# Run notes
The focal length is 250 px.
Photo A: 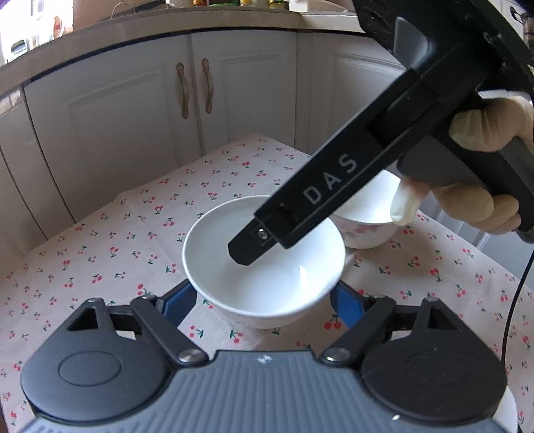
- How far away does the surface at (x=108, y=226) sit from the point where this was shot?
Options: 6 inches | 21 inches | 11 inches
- 11 inches
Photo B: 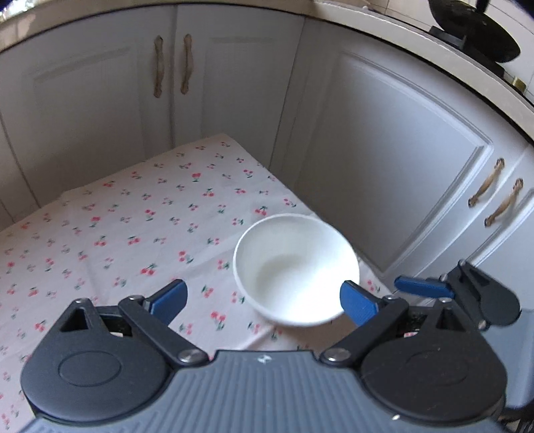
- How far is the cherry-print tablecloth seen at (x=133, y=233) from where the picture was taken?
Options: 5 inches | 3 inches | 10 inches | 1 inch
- 10 inches
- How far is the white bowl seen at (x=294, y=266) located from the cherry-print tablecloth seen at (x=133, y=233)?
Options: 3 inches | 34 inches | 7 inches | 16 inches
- 7 inches
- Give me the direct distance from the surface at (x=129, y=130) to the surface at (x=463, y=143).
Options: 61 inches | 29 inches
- 29 inches
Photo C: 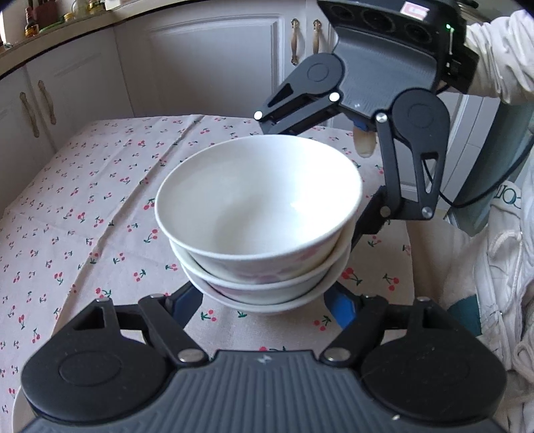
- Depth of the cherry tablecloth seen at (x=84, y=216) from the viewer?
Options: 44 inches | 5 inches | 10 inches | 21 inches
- 10 inches
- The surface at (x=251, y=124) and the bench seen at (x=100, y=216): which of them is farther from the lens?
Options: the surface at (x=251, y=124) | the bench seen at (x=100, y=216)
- the surface at (x=251, y=124)
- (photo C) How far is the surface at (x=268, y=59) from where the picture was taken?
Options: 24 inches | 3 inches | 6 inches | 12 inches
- 24 inches
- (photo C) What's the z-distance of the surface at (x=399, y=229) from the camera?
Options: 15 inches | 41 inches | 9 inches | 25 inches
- 9 inches
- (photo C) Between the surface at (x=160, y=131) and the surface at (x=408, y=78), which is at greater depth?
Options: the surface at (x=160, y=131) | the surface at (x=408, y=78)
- the surface at (x=160, y=131)
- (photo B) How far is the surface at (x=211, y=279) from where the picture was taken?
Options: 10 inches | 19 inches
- 10 inches
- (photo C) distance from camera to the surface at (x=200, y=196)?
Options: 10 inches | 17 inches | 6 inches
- 6 inches
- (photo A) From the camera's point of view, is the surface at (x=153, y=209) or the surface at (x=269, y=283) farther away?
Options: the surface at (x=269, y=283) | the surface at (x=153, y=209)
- the surface at (x=153, y=209)
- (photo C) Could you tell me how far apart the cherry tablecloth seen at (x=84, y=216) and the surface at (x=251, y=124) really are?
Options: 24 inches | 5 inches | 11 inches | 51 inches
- 11 inches
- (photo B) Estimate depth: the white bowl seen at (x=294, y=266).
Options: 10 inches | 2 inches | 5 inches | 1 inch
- 10 inches
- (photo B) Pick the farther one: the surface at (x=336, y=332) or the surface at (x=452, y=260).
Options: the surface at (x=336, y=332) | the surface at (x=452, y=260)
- the surface at (x=452, y=260)
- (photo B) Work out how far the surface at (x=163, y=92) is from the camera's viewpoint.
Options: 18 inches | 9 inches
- 18 inches
